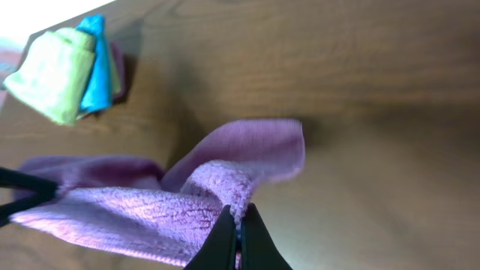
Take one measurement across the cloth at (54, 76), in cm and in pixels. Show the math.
Real size: about 16.4 cm
Edges: (35, 108), (82, 33)
Size in pixels = sqrt((82 - 35)^2 + (108 - 33)^2) = 89 px
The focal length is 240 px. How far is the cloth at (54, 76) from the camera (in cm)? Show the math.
Distance = focal length * real size / size in pixels = 240 * 16.4 / 89 = 44.2 cm
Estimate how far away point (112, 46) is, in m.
0.473
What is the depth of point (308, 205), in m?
0.279
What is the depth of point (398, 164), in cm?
25.4
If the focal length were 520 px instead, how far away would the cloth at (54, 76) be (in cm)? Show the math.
Distance = focal length * real size / size in pixels = 520 * 16.4 / 89 = 95.8 cm
